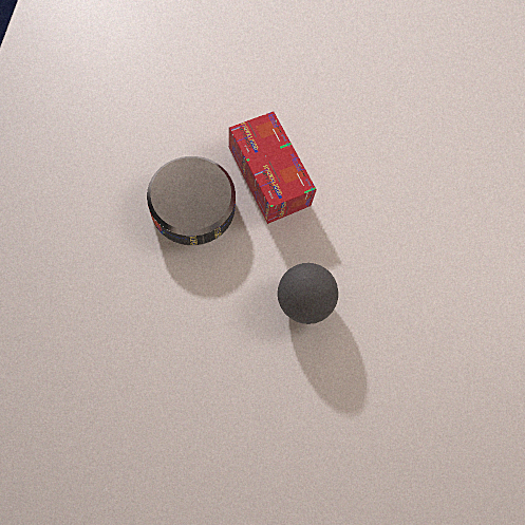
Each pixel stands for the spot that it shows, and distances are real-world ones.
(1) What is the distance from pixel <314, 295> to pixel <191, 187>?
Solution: Approximately 16 centimeters.
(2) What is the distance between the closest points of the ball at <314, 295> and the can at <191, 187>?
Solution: Approximately 8 centimeters.
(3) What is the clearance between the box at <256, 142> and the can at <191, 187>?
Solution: Approximately 2 centimeters.
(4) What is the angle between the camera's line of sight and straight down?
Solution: Approximately 19 deg.
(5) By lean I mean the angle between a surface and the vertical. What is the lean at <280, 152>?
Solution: Approximately 90 deg.
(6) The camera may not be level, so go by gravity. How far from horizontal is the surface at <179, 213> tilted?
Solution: Approximately 0 deg.
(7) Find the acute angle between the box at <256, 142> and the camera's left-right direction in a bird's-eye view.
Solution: Approximately 65 deg.
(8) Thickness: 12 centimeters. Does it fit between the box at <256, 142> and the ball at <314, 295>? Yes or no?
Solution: No.
